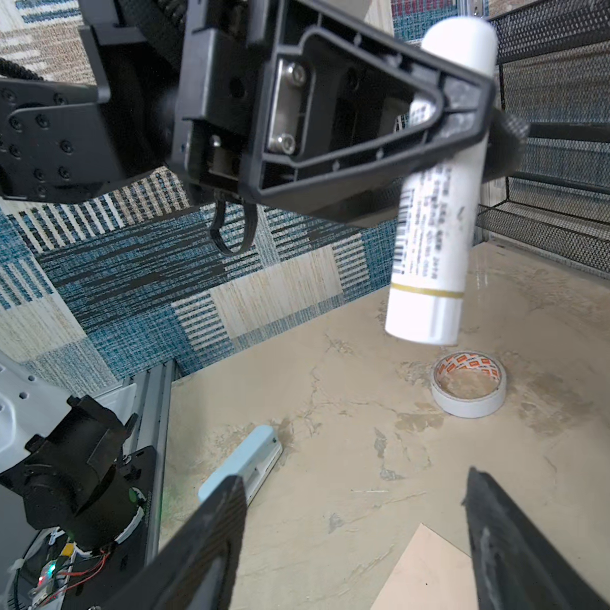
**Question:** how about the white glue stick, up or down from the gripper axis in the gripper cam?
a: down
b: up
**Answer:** b

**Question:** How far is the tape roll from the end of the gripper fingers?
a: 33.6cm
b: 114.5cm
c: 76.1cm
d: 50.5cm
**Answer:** a

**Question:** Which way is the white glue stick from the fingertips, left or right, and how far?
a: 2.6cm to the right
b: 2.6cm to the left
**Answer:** a

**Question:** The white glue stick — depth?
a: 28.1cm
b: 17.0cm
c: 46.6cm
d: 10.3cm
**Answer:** d

